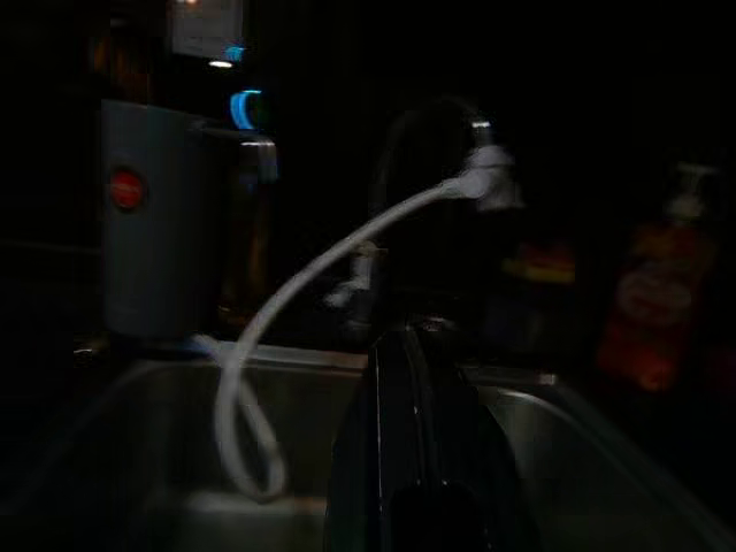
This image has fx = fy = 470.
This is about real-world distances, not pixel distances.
Distance (the point at <265, 528>, the point at <148, 407>) ... 19.9 cm
range to the point at <399, 413> ... 7.5 cm
the point at <205, 198> depth from viewpoint ... 48.6 cm
